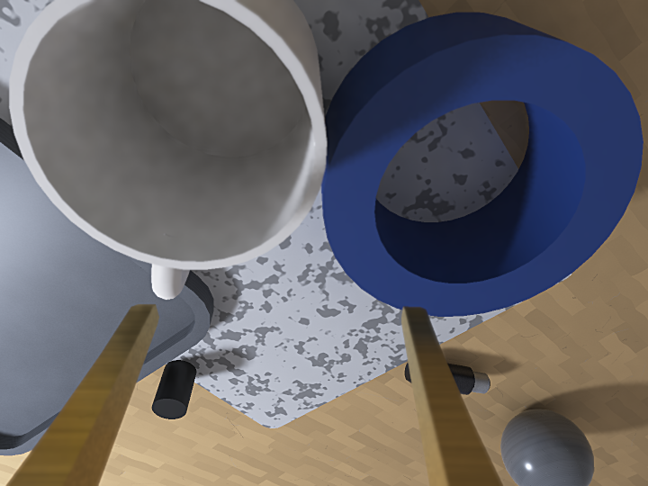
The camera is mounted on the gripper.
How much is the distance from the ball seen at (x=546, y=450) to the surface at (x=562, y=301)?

Best guess: 97 mm.

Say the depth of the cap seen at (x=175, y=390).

About 257 mm from the camera.

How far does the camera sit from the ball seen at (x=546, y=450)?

It's roughly 276 mm from the lens.

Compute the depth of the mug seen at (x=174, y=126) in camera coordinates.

Its depth is about 186 mm.

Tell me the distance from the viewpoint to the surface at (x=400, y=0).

It's about 165 mm away.

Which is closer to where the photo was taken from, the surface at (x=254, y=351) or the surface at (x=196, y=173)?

The surface at (x=196, y=173) sits closer.

